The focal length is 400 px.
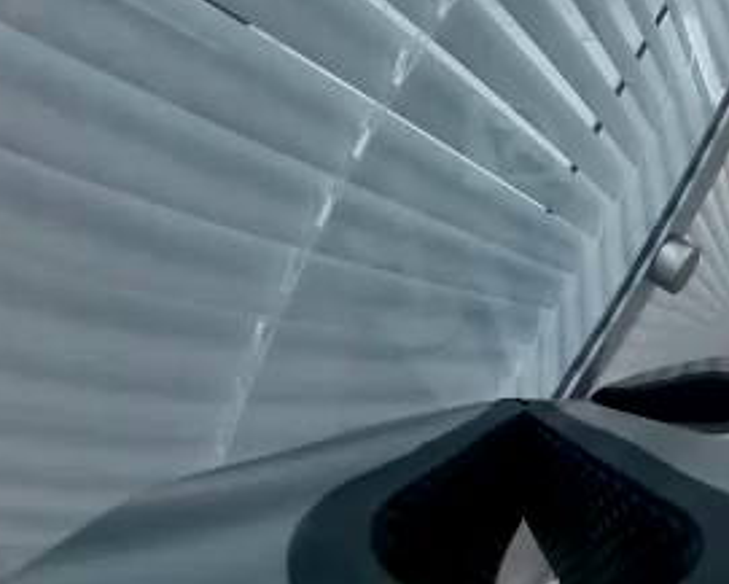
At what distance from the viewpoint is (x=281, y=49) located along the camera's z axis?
0.312 feet

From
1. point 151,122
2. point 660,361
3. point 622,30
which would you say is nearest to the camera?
point 151,122

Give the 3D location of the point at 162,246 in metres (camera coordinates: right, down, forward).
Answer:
(-0.053, -0.010, 0.110)

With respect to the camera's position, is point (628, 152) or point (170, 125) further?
point (628, 152)

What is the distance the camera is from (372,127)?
4.56 inches

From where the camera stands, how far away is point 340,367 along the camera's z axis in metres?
0.160

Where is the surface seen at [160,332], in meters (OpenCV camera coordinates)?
(-0.058, 0.012, 0.120)

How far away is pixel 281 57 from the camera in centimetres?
9.6

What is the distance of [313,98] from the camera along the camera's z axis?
0.345 feet

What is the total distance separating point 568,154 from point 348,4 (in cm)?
11.3

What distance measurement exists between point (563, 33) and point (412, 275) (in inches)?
4.29

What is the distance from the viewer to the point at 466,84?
0.119 meters

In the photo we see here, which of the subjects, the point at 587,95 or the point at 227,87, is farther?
the point at 587,95

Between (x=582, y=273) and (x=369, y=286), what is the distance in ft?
0.412

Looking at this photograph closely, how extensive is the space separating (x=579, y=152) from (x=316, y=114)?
118 millimetres

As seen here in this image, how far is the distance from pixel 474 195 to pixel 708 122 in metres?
0.147

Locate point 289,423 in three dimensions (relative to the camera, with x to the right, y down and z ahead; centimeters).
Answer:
(-2.9, 4.9, 16.2)

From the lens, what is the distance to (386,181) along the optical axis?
0.416 feet

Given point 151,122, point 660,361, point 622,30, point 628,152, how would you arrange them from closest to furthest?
1. point 151,122
2. point 622,30
3. point 628,152
4. point 660,361

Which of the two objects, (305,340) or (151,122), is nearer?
(151,122)

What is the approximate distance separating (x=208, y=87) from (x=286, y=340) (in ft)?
0.262

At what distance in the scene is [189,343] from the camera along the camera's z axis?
4.96 inches

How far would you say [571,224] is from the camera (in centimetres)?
17.9
